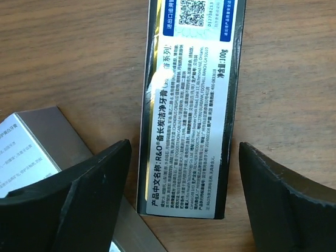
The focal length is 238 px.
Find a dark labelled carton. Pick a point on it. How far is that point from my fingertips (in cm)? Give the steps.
Where the fingertips would meet: pixel (184, 147), depth ≈ 14.8 cm
Dark labelled carton: pixel (190, 100), depth ≈ 11.8 cm
Ahead = object depth - fingertip depth = 11.8 - 14.8 = -3.0 cm
Right of the fingertips ≈ 0.5 cm
Down from the fingertips ≈ -2.8 cm
Total distance = √(ahead² + right² + down²) = √((-3.0)² + 0.5² + (-2.8)²) = 4.1 cm
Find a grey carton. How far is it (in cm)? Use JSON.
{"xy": [29, 149], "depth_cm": 12.3}
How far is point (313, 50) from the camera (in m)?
0.157
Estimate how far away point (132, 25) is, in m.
0.154
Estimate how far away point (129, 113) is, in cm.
15.9
